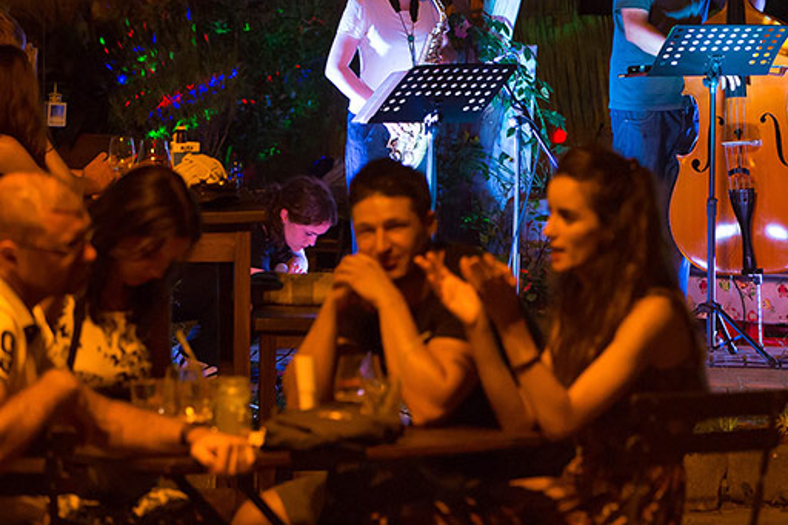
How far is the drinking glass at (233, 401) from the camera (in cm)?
599.2
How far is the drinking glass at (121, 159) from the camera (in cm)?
1119.2
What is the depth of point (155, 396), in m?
6.23
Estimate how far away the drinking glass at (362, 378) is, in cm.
618.7
